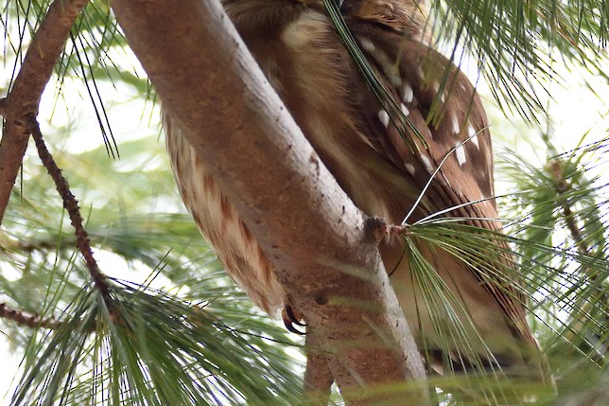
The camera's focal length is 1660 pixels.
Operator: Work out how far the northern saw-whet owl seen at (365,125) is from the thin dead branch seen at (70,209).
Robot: 12.7 centimeters.
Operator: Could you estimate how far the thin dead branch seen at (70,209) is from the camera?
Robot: 52.9 centimeters.
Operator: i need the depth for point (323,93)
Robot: 61.2 centimeters.
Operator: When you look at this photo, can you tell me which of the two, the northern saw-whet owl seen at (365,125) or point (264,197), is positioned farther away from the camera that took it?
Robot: The northern saw-whet owl seen at (365,125).
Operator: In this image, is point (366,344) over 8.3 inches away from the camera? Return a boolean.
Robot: True
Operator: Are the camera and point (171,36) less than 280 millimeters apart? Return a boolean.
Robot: False
